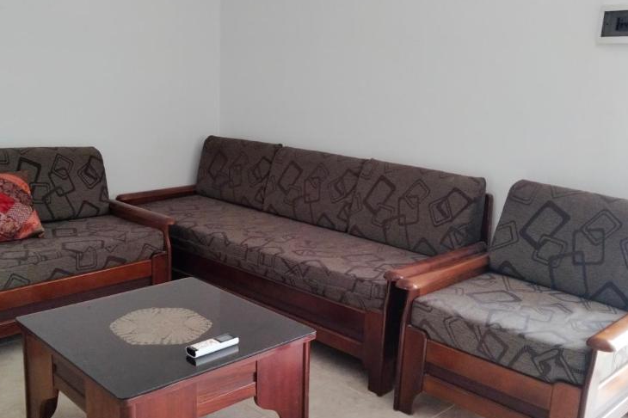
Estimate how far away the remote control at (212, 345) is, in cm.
195.6
